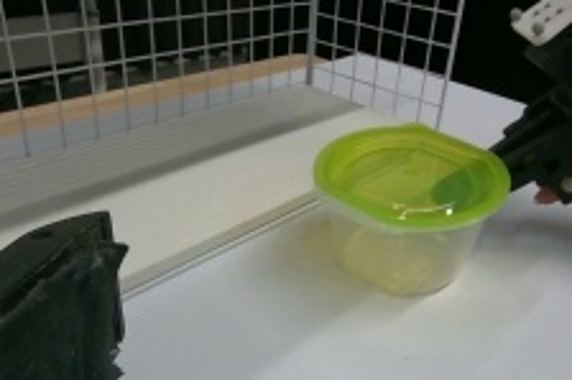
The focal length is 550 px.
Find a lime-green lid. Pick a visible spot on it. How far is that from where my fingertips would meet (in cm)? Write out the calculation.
Where the fingertips would meet: at (387, 248), depth ≈ 11.2 cm
Lime-green lid: at (402, 172), depth ≈ 33.4 cm
Forward = object depth − fingertip depth = 33.4 − 11.2 = 22.2 cm
Right of the fingertips ≈ 3.0 cm
Down from the fingertips ≈ -3.3 cm
Distance = √(forward² + right² + down²) = √(22.2² + 3.0² + (-3.3)²) = 22.6 cm
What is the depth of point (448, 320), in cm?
29.5
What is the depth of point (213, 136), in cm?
43.0
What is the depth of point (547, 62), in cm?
29.8
